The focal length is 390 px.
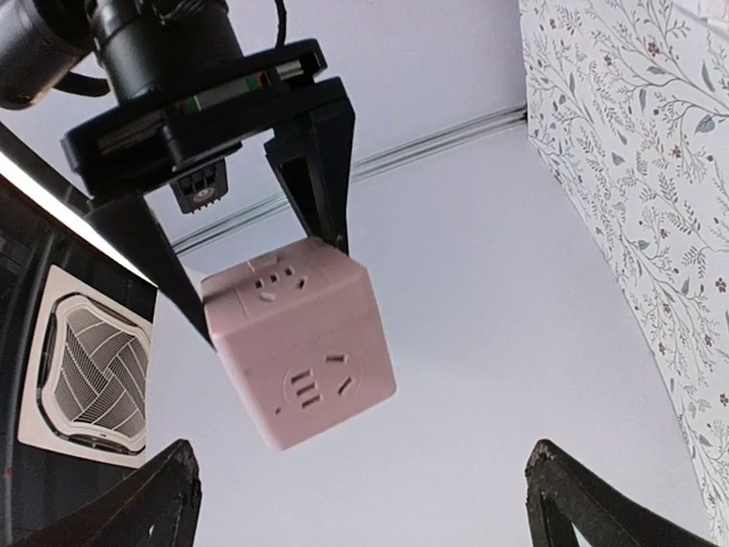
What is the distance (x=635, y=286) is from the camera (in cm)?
47.7

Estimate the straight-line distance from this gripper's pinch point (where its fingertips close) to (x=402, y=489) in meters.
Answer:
0.499

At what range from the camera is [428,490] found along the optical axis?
1.618 ft

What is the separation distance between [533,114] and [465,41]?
0.188 meters

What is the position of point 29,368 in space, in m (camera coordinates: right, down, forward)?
(-1.428, 0.435, 1.208)

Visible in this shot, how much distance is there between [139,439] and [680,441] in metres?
2.159

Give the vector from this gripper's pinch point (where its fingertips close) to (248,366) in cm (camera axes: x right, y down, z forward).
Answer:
(-3.8, -2.0, 3.0)

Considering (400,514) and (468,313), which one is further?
(468,313)

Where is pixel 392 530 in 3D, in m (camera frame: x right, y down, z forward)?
(0.046, 0.385, 0.479)

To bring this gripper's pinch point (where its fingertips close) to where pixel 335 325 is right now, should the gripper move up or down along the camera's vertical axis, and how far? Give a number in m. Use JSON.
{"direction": "up", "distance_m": 0.033}

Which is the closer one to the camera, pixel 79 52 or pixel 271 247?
pixel 79 52

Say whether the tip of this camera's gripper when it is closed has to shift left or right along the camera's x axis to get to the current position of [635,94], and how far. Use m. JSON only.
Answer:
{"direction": "right", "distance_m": 0.301}

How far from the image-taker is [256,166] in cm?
78.1

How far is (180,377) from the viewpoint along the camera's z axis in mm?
736

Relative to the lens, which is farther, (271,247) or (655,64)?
(271,247)

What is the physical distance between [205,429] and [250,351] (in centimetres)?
65.9

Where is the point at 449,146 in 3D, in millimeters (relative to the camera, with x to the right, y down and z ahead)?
(189, -258, 786)

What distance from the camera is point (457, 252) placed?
0.666 meters

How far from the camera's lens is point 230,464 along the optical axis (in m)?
0.607

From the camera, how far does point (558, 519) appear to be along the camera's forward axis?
0.249ft

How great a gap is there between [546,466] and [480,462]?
1.583 feet

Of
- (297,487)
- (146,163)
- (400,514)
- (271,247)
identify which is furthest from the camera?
(271,247)

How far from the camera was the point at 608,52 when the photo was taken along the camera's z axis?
1.098 ft

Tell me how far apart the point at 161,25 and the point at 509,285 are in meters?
0.599

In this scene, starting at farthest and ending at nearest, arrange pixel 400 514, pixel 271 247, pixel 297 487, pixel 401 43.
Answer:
pixel 271 247 → pixel 401 43 → pixel 297 487 → pixel 400 514

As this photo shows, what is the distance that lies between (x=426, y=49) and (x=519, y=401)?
0.608m

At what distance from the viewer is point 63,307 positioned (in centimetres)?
150.9
